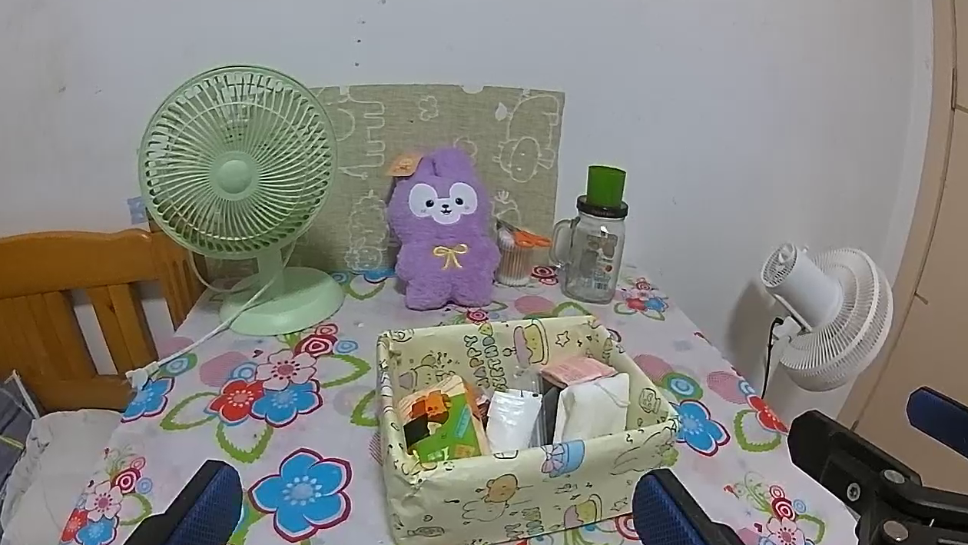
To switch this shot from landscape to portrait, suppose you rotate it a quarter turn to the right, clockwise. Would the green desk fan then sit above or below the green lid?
above
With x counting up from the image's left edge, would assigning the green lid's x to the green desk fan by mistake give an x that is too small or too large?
too large
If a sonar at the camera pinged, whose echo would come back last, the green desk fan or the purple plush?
the purple plush
